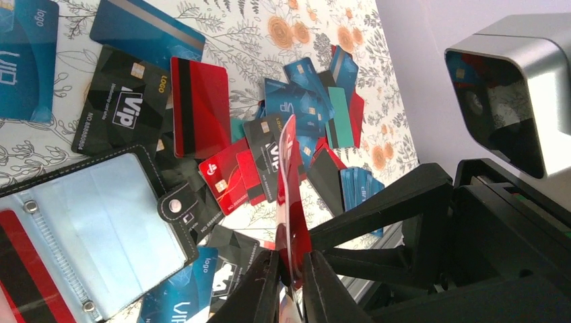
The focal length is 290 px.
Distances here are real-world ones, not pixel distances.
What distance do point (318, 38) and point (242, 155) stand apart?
22.5 cm

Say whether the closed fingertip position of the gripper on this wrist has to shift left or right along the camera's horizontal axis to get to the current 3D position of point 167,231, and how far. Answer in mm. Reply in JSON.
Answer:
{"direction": "left", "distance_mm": 93}

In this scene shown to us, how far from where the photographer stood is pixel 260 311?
2.42 inches

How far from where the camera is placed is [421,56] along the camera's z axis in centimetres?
58.9

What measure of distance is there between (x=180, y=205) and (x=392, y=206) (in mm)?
150

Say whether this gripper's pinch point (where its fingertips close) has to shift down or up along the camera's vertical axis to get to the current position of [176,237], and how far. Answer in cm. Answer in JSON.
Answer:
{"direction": "down", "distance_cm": 2.5}

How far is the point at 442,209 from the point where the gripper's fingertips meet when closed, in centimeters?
7.8

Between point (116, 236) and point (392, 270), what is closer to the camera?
point (392, 270)

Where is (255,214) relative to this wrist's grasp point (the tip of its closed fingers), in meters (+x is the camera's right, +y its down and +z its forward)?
(-0.033, 0.019, 0.197)

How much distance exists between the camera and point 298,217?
4.05 inches

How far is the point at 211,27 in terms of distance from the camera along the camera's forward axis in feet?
0.934

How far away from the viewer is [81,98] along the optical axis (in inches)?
7.98

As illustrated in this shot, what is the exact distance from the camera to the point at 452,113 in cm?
58.6

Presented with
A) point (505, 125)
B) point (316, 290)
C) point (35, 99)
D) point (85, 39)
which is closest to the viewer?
point (316, 290)

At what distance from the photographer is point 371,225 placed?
0.133 m

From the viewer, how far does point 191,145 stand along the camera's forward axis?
250 mm

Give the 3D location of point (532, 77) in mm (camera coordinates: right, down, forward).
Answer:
(60, -20, 71)

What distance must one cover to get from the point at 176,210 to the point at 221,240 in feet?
0.214

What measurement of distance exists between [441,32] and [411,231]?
0.546 meters

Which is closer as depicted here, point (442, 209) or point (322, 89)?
point (442, 209)

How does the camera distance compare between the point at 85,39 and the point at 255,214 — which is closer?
the point at 85,39

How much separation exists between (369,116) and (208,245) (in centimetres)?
33.3

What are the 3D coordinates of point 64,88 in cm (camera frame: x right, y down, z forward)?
(-15.1, -4.9, 19.6)

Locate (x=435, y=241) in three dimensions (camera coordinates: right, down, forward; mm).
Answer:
(72, 39, 139)

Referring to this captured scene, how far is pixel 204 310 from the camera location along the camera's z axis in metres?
0.239

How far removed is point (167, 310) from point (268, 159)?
0.523 ft

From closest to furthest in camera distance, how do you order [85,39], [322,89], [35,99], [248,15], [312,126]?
[35,99] → [85,39] → [248,15] → [312,126] → [322,89]
